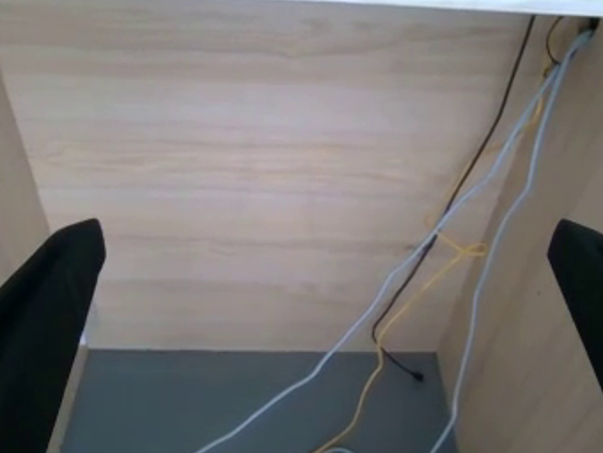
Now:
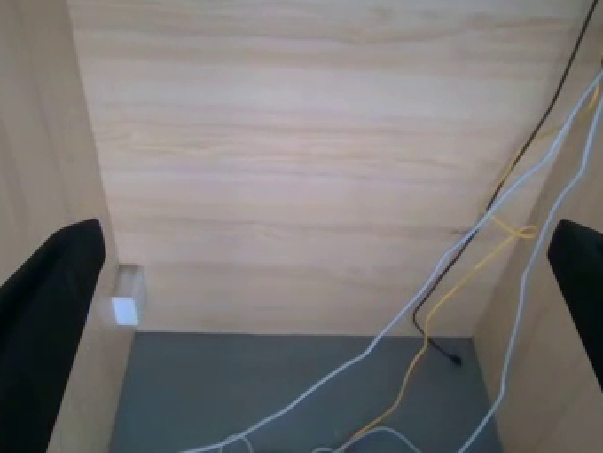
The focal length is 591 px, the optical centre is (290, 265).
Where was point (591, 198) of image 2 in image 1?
[539, 213]
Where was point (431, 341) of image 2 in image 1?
[390, 358]
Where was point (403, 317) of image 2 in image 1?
[357, 332]
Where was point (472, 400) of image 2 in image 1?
[431, 418]
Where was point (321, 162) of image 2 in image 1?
[264, 178]
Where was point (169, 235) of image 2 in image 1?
[113, 252]
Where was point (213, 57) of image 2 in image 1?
[142, 72]
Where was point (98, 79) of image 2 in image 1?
[24, 94]
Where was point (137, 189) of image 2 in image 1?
[75, 206]
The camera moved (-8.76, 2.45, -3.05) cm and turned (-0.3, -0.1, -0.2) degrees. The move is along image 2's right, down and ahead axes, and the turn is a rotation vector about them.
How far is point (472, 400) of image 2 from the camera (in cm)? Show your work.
In image 1: (431, 418)
Lens distortion: small
Corrected for the turn = (431, 418) rotated by (0.3, 0.1, 0.2) degrees = (431, 415)
Shift in x = 431 - 472 = -41 px
Pixels from centre = 431 - 290 = 141 px
Depth = (focal length * move right - pixels from centre * move ahead) / shift = (591 * (-8.76) - 141 * (-3.05)) / (-41) = (-5177.16 - (-430.05)) / (-41) = -4747.11 / (-41) = 115.8 cm
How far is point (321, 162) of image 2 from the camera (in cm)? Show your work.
In image 1: (264, 178)
Lens distortion: small
Corrected for the turn = (264, 178) rotated by (0.3, 0.1, 0.2) degrees = (265, 175)
Shift in x = 265 - 321 = -56 px
Pixels from centre = 265 - 290 = -25 px
Depth = (focal length * move right - pixels from centre * move ahead) / shift = (591 * (-8.76) - (-25) * (-3.05)) / (-56) = (-5177.16 - 76.25) / (-56) = -5253.41 / (-56) = 93.8 cm
